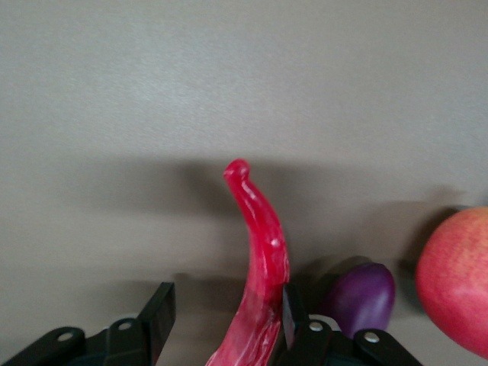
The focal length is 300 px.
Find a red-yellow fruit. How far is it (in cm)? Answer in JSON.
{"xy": [457, 274], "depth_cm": 14.9}
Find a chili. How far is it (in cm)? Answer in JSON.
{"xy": [259, 252], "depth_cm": 15.3}
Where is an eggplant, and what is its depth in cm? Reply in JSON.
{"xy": [362, 297], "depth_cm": 16.0}
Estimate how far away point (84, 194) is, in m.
0.156
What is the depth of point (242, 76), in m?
0.155
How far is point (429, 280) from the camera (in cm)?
16.1
